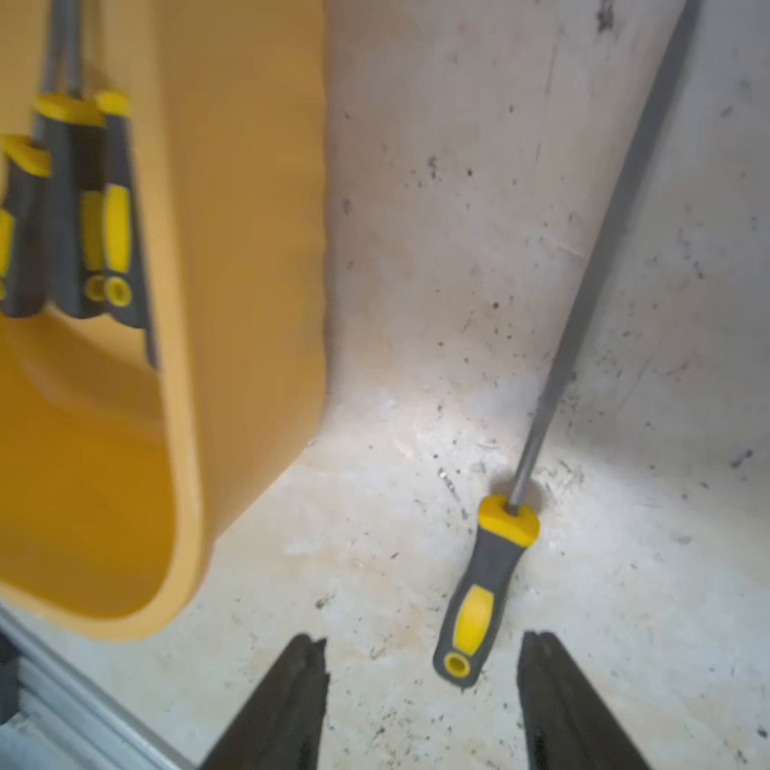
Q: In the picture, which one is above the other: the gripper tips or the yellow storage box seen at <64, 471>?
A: the yellow storage box seen at <64, 471>
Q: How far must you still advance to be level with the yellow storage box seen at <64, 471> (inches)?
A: approx. 2.6 inches
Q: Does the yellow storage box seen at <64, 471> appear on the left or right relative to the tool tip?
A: left
